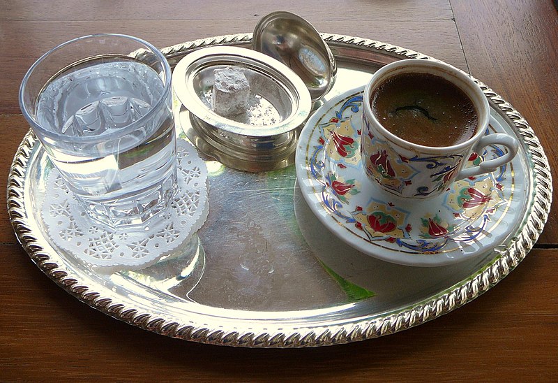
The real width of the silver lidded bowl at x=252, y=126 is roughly 7.7 cm.
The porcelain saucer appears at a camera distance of 41.8 cm.
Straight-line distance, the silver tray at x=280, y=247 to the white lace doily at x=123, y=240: 7.7 cm.
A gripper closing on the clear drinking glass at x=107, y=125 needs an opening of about 6.6 cm.
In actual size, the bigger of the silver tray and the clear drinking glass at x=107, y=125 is the silver tray.
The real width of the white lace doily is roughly 7.8 cm.
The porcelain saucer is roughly 11.2 cm across.
